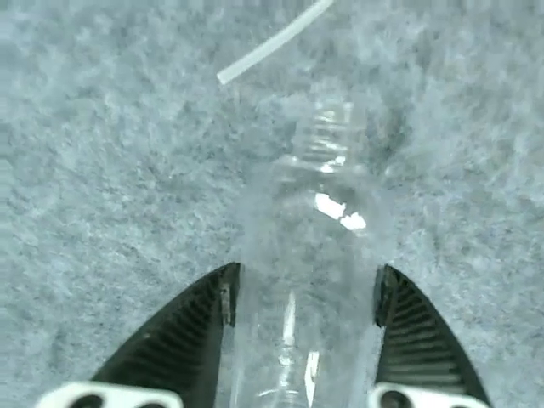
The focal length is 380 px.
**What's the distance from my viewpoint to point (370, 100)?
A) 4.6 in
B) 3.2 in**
A)

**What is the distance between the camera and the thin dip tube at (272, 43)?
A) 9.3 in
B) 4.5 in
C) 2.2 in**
B)

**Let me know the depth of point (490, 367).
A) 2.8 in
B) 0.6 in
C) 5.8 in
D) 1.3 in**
C)

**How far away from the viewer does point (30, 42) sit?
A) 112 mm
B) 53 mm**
A)

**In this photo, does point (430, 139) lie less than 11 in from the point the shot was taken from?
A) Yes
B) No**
A)

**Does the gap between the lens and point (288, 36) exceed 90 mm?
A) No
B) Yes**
B)

